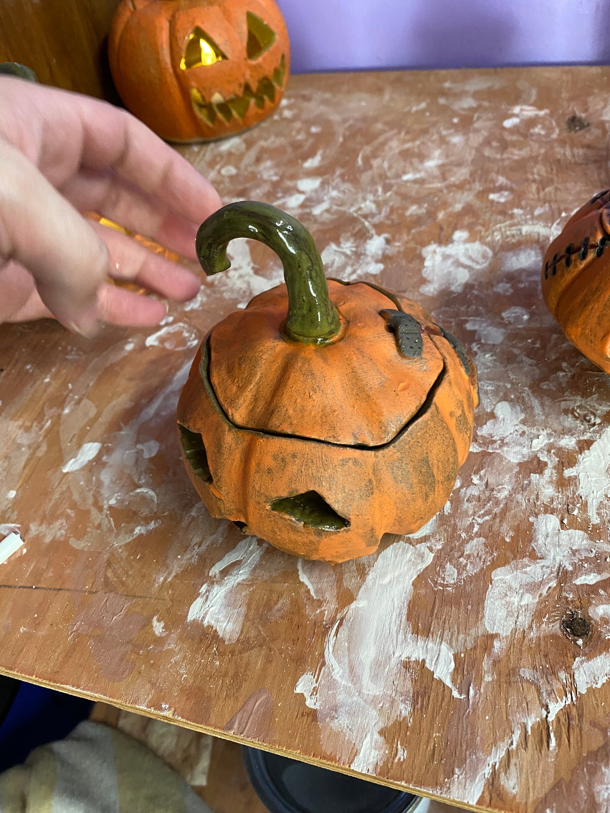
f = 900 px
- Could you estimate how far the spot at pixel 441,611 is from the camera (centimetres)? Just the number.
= 37.0
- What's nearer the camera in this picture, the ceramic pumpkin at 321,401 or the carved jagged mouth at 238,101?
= ceramic pumpkin
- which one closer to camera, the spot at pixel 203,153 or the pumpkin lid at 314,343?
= pumpkin lid at 314,343
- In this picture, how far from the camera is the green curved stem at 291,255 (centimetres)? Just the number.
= 32.9
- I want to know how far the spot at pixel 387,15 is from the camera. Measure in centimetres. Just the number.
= 65.4
